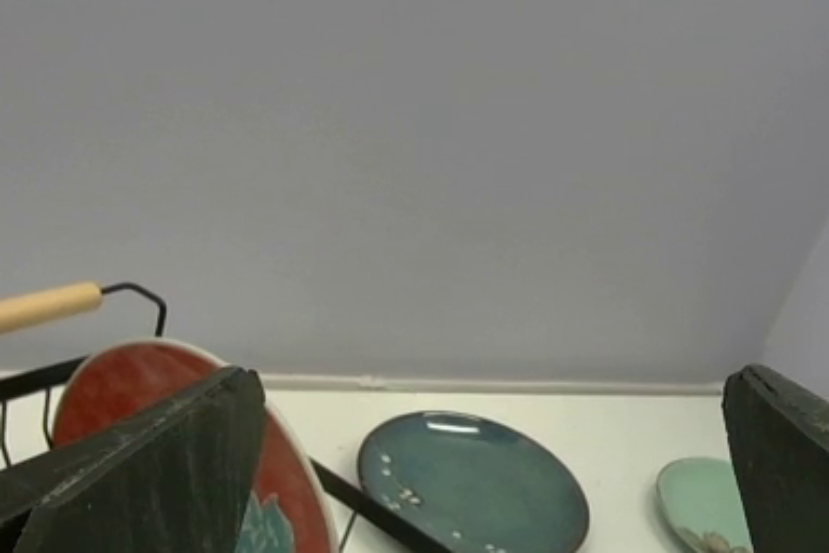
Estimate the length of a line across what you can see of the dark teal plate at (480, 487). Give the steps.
Physical size ~ 20.8 cm
Opposite edges: (384, 423), (574, 550)
Apparent size = sqrt((574 - 384)**2 + (550 - 423)**2) = 229 px
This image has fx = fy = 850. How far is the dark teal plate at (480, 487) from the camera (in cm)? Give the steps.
Depth = focal length * physical size / apparent size = 850 * 20.8 / 229 = 77.2 cm
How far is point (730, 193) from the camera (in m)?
0.991
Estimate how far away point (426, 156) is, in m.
0.799
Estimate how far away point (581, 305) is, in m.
0.980
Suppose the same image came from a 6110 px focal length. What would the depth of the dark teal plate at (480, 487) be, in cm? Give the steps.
Depth = focal length * physical size / apparent size = 6110 * 20.8 / 229 = 555.0 cm
